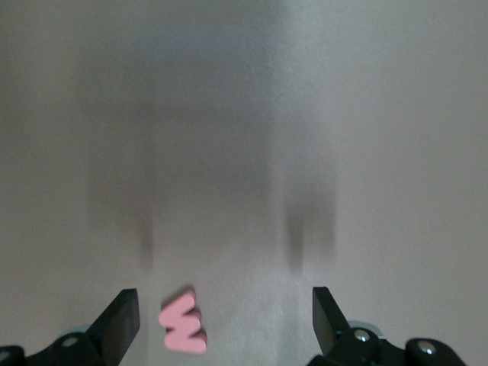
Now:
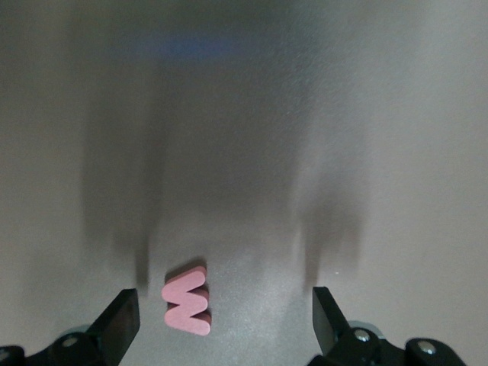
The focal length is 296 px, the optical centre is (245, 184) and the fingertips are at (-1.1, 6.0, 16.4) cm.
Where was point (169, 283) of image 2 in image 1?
[165, 310]
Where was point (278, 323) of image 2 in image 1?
[269, 329]
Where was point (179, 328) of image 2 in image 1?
[178, 350]
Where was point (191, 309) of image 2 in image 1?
[186, 331]
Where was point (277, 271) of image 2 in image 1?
[264, 274]
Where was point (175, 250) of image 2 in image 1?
[167, 279]
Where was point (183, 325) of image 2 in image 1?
[181, 347]
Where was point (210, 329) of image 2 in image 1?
[206, 347]
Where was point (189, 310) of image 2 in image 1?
[185, 333]
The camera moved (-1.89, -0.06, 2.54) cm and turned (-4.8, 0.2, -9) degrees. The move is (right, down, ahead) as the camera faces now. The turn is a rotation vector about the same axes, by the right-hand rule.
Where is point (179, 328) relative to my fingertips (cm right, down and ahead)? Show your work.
Same point in image 1: (178, 350)
Lens distortion: small
With the camera's turn undone = (178, 350) rotated by (4.8, -0.2, 9) degrees = (157, 307)
Parallax in x = 157 - 179 = -22 px
Pixels from centre = 157 - 245 = -88 px
Depth = (focal length · move right - pixels from centre · move ahead) / parallax = (296 · (-1.89) - (-88) · 2.54) / (-22) = (-559.44 - (-223.52)) / (-22) = -335.92 / (-22) = 15.3 cm
Right of the camera = (x - centre x) · depth / focal length = (179 - 245) · 15.3 / 296 = -3.4 cm
Down from the camera = (y - centre y) · depth / focal length = (328 - 184) · 15.3 / 296 = 7.4 cm
From the fingertips = (right, down, depth) - fingertips = (-3.4, 7.4, 15.3) - (-1.1, 6.0, 16.4) = (-2.3, 1.4, -1.1) cm
Would closing now pinch that exact spot? maybe
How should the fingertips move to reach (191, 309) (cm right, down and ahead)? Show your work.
Same point in image 1: (186, 331)
Lens distortion: small
With the camera's turn undone = (186, 331) rotated by (4.8, -0.2, 9) degrees = (167, 291)
Parallax in x = 167 - 191 = -24 px
Pixels from centre = 167 - 245 = -78 px
Depth = (focal length · move right - pixels from centre · move ahead) / parallax = (296 · (-1.89) - (-78) · 2.54) / (-24) = (-559.44 - (-198.12)) / (-24) = -361.32 / (-24) = 15.1 cm
Right of the camera = (x - centre x) · depth / focal length = (191 - 245) · 15.1 / 296 = -2.8 cm
Down from the camera = (y - centre y) · depth / focal length = (309 - 184) · 15.1 / 296 = 6.4 cm
From the fingertips = (right, down, depth) - fingertips = (-2.8, 6.4, 15.1) - (-1.1, 6.0, 16.4) = (-1.7, 0.4, -1.3) cm
Would closing now pinch that exact spot? yes
